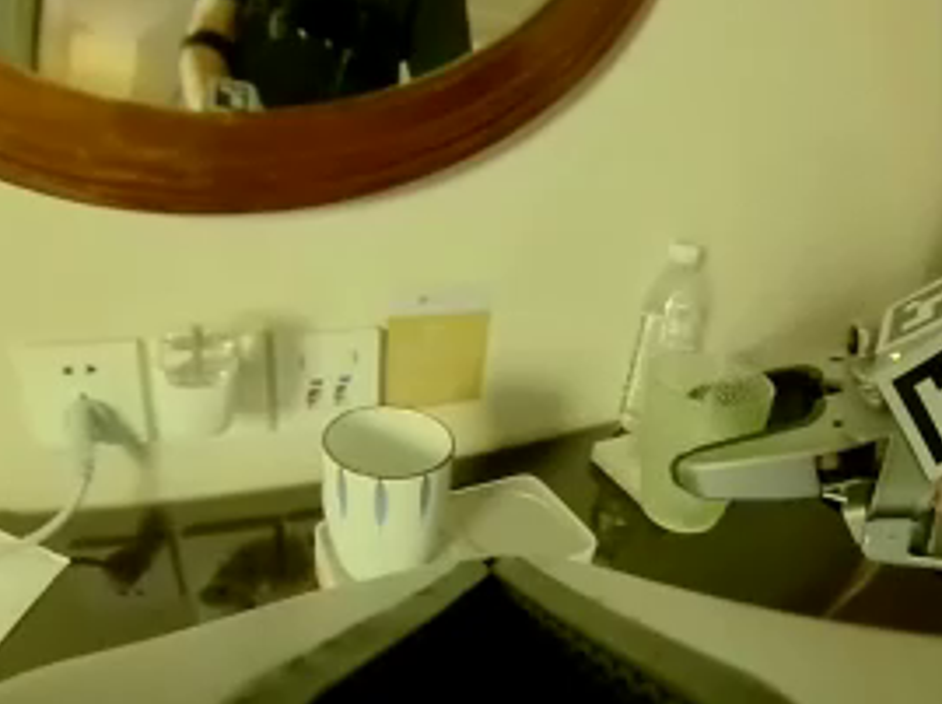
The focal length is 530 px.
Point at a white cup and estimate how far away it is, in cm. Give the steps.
Location: (386, 460)
Opposite edges: (323, 493), (449, 493)
Apparent size = 449 - 323 = 126 px
True size ≈ 7.0 cm
Distance from the camera = focal length × true size / apparent size = 530 × 7.0 / 126 = 29.4 cm
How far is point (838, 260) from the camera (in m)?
0.80
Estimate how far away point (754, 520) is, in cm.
44.9
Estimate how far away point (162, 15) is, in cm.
29.8
